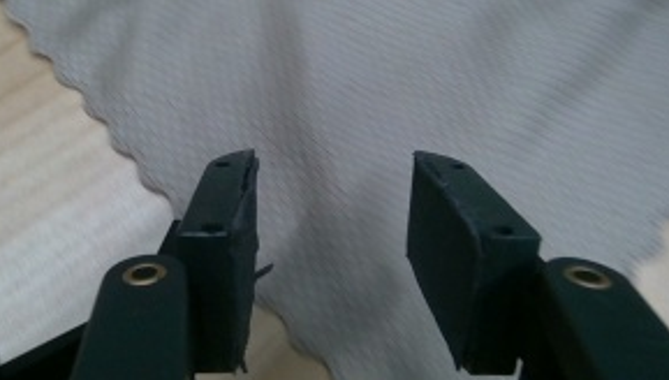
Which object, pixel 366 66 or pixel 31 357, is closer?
pixel 31 357

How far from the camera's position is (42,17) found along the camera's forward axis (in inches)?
5.54

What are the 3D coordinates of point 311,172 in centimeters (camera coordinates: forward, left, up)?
(13.3, 0.6, 0.5)

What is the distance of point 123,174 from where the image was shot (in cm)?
12.6

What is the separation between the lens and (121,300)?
2.45 inches

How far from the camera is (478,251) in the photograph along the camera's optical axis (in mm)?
76

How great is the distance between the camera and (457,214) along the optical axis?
83 millimetres

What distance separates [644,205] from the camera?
14.3cm

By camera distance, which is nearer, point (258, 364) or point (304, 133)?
point (258, 364)

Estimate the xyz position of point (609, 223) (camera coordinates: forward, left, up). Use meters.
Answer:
(0.140, -0.072, -0.009)

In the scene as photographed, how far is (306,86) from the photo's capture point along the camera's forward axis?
14.4 centimetres

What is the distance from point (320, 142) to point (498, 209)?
6.4cm

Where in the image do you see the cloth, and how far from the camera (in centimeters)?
(373, 26), 15.5 centimeters

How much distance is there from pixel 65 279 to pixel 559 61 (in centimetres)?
15.2

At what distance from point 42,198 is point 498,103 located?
12.8 centimetres

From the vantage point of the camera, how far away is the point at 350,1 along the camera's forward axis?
0.158 m

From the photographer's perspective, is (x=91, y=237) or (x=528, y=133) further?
(x=528, y=133)

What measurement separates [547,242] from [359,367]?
0.192 ft
